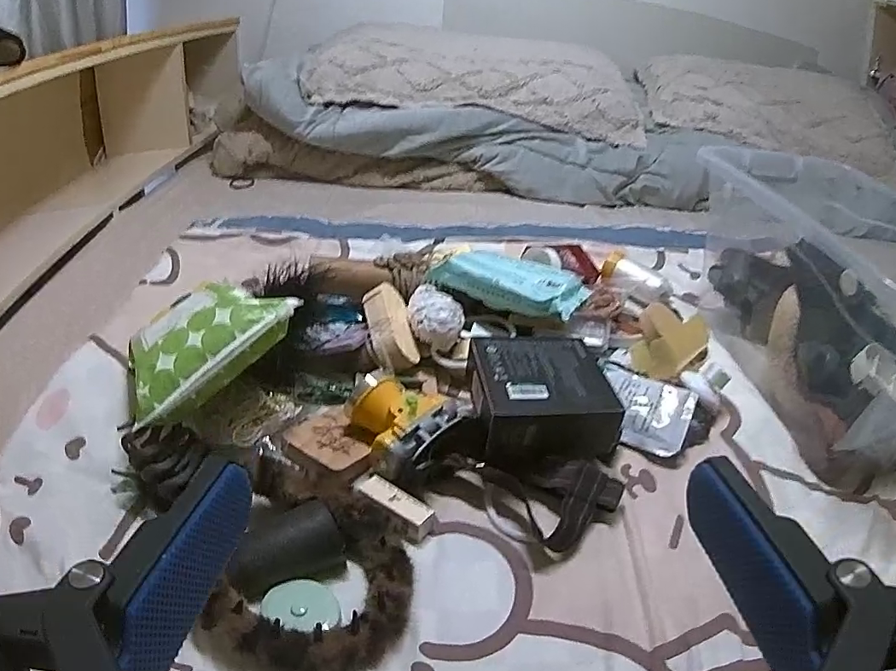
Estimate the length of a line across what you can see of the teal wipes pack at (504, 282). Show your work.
Physical size ≈ 14.8 cm
Edge pixels: (433, 266), (584, 301)
Size in the image = √((584 - 433)² + (301 - 266)²) = 155 px
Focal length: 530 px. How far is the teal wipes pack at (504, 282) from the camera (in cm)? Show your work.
Depth = focal length × physical size / size in the image = 530 × 14.8 / 155 = 50.6 cm
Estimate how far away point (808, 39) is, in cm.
120.0
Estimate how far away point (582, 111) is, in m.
0.925
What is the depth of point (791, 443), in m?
0.405
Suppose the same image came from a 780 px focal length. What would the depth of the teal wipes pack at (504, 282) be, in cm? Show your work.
Depth = focal length × physical size / size in the image = 780 × 14.8 / 155 = 74.5 cm
